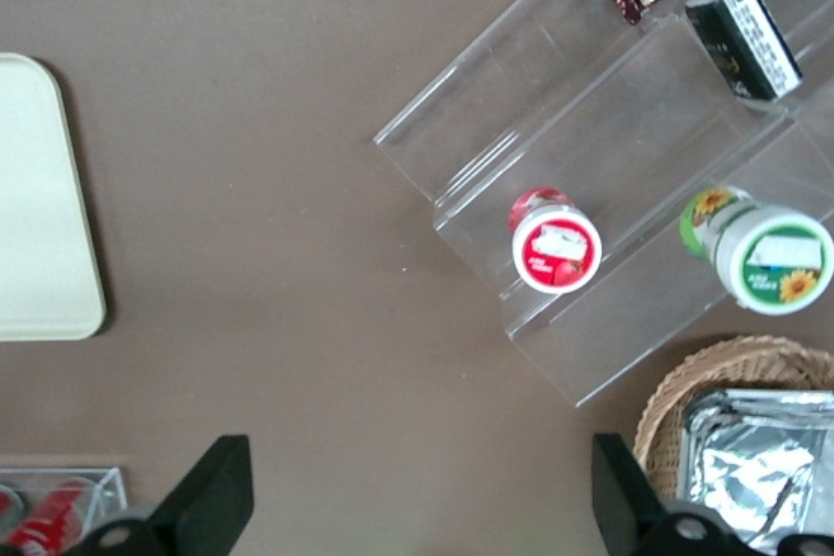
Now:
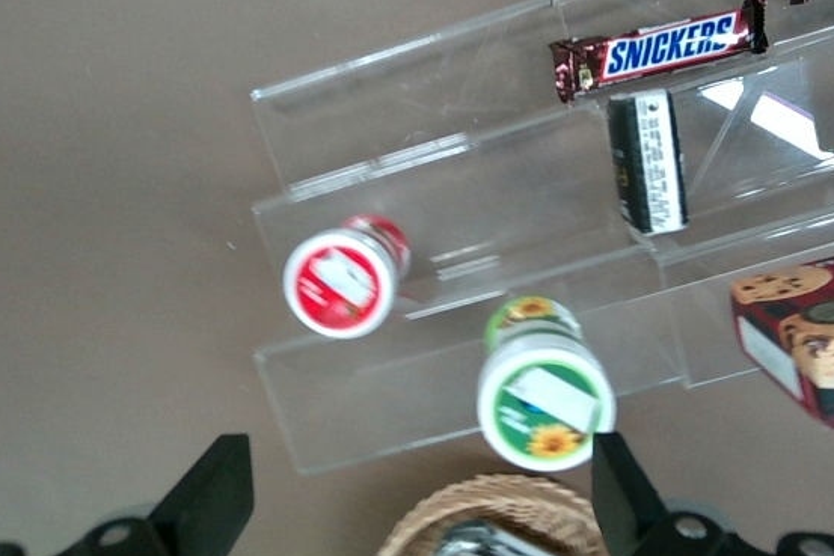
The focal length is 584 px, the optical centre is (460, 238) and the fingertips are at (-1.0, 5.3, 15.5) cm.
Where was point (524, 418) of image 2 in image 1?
[769, 278]
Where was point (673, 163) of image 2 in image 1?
[773, 34]
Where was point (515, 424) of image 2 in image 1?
[764, 285]
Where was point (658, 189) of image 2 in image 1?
[769, 60]
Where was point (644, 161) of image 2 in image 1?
[749, 44]
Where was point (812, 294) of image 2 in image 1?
out of view
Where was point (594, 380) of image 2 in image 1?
[810, 226]
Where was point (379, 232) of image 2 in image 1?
[551, 199]
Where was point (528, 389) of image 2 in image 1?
[764, 255]
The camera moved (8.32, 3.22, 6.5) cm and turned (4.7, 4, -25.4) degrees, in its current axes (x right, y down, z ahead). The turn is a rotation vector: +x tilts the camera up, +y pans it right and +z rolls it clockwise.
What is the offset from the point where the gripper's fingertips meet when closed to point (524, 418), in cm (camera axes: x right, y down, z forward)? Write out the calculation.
Match in image 1: (769, 278)
Lens distortion: small
Corrected for the turn = (769, 278) rotated by (-4.7, -4, 25.4) degrees = (669, 442)
Disparity in x = 669 - 524 = 145 px
Pixels from centre = 669 - 460 = 209 px
Depth = (focal length * move right - pixels from centre * move ahead) / disparity = (584 * 8.32 - 209 * 6.5) / 145 = (4858.88 - 1358.5) / 145 = 3500.38 / 145 = 24.1 cm
Right of the camera = (x - centre x) * depth / focal length = (524 - 460) * 24.1 / 584 = 2.6 cm
Down from the camera = (y - centre y) * depth / focal length = (418 - 238) * 24.1 / 584 = 7.4 cm
From the fingertips = (right, down, depth) - fingertips = (2.6, 7.4, 24.1) - (-1.0, 5.3, 15.5) = (3.6, 2.1, 8.6) cm
Between the fingers? no
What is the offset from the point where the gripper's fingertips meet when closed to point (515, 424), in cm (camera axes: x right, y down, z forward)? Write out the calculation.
Match in image 1: (764, 285)
Lens distortion: small
Corrected for the turn = (764, 285) rotated by (-4.7, -4, 25.4) degrees = (662, 446)
Disparity in x = 662 - 515 = 147 px
Pixels from centre = 662 - 460 = 202 px
Depth = (focal length * move right - pixels from centre * move ahead) / disparity = (584 * 8.32 - 202 * 6.5) / 147 = (4858.88 - 1313) / 147 = 3545.88 / 147 = 24.1 cm
Right of the camera = (x - centre x) * depth / focal length = (515 - 460) * 24.1 / 584 = 2.3 cm
Down from the camera = (y - centre y) * depth / focal length = (424 - 238) * 24.1 / 584 = 7.7 cm
From the fingertips = (right, down, depth) - fingertips = (2.3, 7.7, 24.1) - (-1.0, 5.3, 15.5) = (3.3, 2.4, 8.6) cm
Between the fingers? no
